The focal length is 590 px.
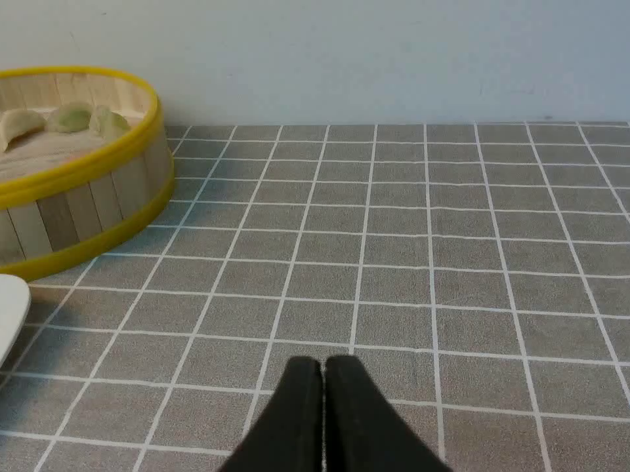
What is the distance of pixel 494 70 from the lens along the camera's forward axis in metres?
0.582

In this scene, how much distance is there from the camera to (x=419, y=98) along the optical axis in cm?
60.4

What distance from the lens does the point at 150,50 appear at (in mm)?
599

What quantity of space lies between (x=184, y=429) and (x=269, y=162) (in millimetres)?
303

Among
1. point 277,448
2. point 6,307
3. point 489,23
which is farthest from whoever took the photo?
point 489,23

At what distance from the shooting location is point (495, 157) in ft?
1.796

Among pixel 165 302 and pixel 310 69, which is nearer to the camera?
pixel 165 302

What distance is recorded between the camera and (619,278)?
0.393 m

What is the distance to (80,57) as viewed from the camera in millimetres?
611

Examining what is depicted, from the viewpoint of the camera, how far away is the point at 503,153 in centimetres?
55.2

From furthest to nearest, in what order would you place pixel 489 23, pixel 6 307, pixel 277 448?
pixel 489 23, pixel 6 307, pixel 277 448

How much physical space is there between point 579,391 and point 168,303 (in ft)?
0.816

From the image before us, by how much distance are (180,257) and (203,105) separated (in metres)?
0.249

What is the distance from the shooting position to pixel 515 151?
0.554 meters

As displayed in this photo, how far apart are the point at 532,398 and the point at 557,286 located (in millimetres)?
102

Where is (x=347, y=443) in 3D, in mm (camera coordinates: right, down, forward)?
(5, 30, 85)

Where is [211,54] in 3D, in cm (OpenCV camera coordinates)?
(-10.3, -18.1, 59.5)

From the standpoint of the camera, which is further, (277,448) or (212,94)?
(212,94)

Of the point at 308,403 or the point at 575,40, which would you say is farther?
the point at 575,40

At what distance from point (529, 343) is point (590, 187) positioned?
0.207m

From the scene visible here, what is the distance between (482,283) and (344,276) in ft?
0.297

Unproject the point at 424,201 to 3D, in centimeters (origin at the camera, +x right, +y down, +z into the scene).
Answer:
(8.8, -2.8, 48.5)

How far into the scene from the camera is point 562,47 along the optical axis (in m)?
0.566
